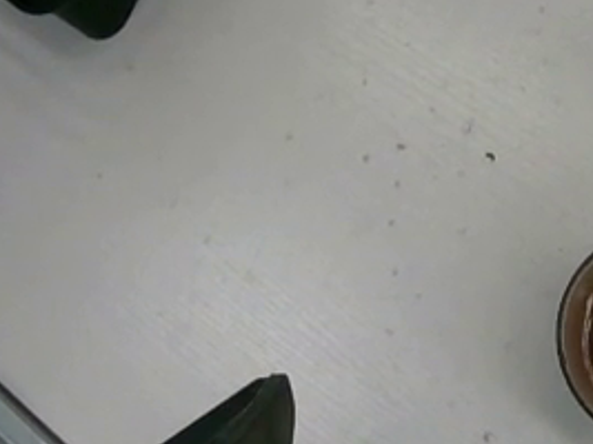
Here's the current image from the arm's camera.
does the surface at (x=292, y=220) exceed 0.2 metres in distance from the camera -> yep
If I'm looking through this camera, how far away is the surface at (x=114, y=229)? -> approximately 0.406 metres
How far is the surface at (x=396, y=409) from me, looking through this camera? -> approximately 0.342 metres
Check if the surface at (x=436, y=123) is closer to camera than the surface at (x=47, y=132). -> yep
So how far away from us is the surface at (x=574, y=12) in this picture? -> approximately 0.346 metres
